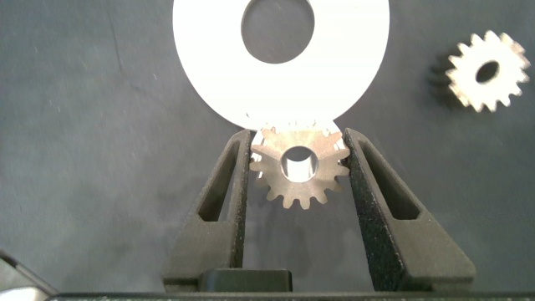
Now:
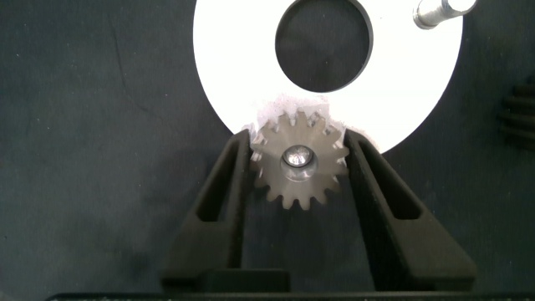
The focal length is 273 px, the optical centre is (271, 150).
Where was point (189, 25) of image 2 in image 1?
[172, 18]
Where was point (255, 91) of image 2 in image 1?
[225, 68]
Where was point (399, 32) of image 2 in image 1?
[337, 14]
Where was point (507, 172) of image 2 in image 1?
[443, 130]
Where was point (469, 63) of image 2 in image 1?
[399, 38]
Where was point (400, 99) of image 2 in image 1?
[344, 68]
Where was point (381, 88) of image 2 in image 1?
[328, 60]
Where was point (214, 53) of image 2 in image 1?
[191, 38]
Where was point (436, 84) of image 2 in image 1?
[372, 54]
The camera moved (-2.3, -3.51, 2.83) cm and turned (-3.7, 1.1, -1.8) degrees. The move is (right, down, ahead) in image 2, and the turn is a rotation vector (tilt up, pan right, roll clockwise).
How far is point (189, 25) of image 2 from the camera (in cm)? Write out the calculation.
In image 1: (172, 18)
Lens distortion: small
Without the rotation = (172, 18) rotated by (3.7, -1.1, 1.8) degrees = (167, -9)
Disparity in y = -9 − 25 = -34 px
Pixels from centre = -9 − 150 = -159 px
Depth = (focal length × move down − pixels from centre × move ahead) ÷ disparity = (273 × (-3.51) − (-159) × 2.83) ÷ (-34) = (-958.23 − (-449.97)) ÷ (-34) = -508.26 ÷ (-34) = 14.9 cm
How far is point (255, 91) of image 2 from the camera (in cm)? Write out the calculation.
In image 1: (225, 68)
Lens distortion: small
Without the rotation = (225, 68) rotated by (3.7, -1.1, 1.8) degrees = (221, 47)
Disparity in y = 47 − 91 = -44 px
Pixels from centre = 47 − 150 = -103 px
Depth = (focal length × move down − pixels from centre × move ahead) ÷ disparity = (273 × (-3.51) − (-103) × 2.83) ÷ (-44) = (-958.23 − (-291.49)) ÷ (-44) = -666.74 ÷ (-44) = 15.2 cm
